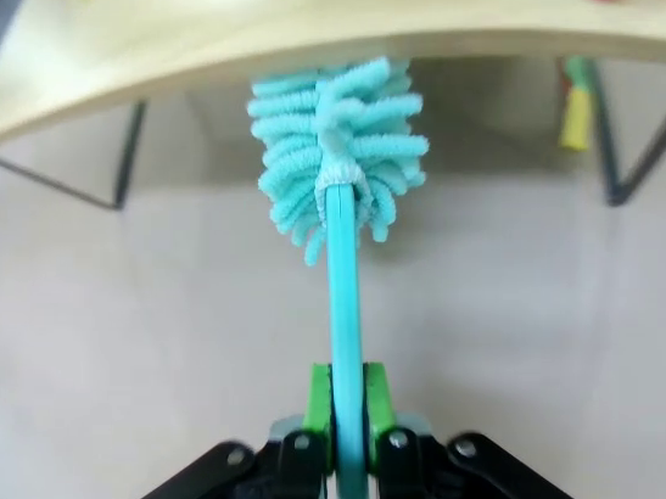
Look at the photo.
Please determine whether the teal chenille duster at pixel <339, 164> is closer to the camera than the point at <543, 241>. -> yep
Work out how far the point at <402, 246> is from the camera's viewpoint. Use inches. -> 11.0
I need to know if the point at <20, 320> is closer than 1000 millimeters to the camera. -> yep
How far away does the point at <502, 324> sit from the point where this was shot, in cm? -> 25.0
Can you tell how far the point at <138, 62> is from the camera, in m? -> 0.168
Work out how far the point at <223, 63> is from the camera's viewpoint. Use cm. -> 15.3
